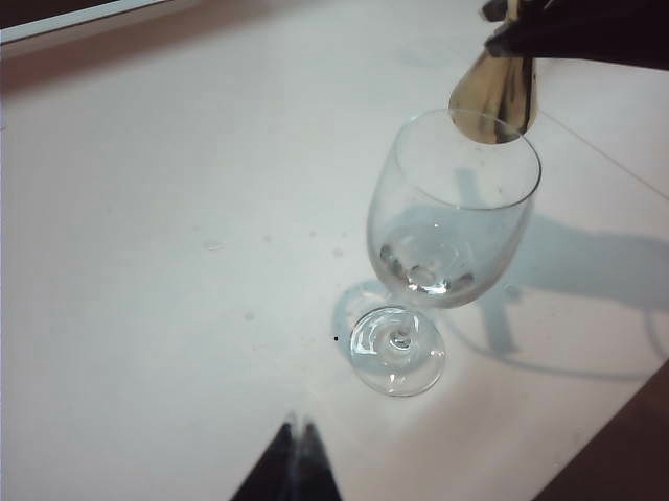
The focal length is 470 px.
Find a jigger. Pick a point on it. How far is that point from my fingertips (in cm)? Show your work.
Where the fingertips would meet: pixel (297, 441), depth ≈ 9.5 cm
Jigger: pixel (493, 99), depth ≈ 25.2 cm
Ahead = object depth − fingertip depth = 25.2 − 9.5 = 15.7 cm
Right of the fingertips ≈ 8.9 cm
Down from the fingertips ≈ -11.9 cm
Distance = √(ahead² + right² + down²) = √(15.7² + 8.9² + (-11.9)²) = 21.6 cm
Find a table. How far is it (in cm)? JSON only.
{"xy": [157, 262], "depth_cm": 40.0}
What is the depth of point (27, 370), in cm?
33.9
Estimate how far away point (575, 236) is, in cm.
44.7
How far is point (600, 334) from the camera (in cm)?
38.7
